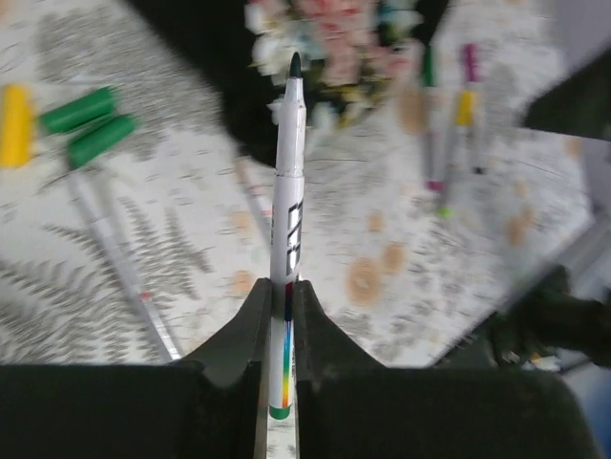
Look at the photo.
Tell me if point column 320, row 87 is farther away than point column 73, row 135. yes
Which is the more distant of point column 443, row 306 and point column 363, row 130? point column 443, row 306
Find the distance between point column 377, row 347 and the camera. 35.8 centimetres
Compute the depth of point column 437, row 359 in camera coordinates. 41.0 centimetres
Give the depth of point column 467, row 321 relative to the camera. 44.1 centimetres
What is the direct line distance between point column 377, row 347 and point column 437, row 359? 9.0 centimetres
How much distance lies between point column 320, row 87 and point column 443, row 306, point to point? 25.7 centimetres
